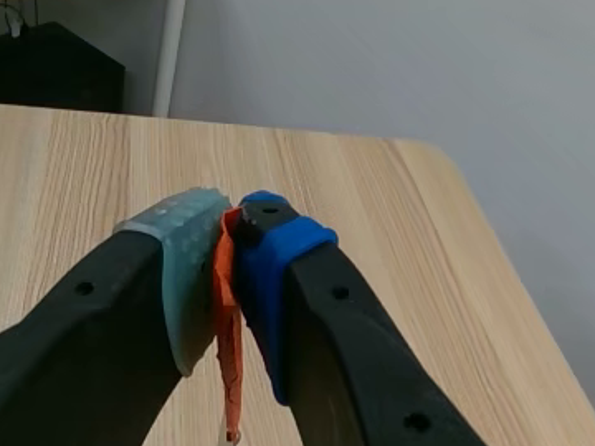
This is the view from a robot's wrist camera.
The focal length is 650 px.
Relative to the camera, the spot at (83, 161) sits at a depth of 0.643 m.
The z-distance from the camera to the spot at (248, 131) is 0.747 m.
From where the picture was taken, the spot at (212, 75) is about 1.272 m away.
In this photo, of the spot at (526, 118) and the spot at (22, 166), the one closer to the camera is the spot at (22, 166).
distance from the spot at (526, 118) to the spot at (70, 52) is roughly 0.840 m
From where the picture was taken, the spot at (70, 52) is about 1.225 m away.
The distance from the camera to the spot at (374, 71) is 1.061 m.
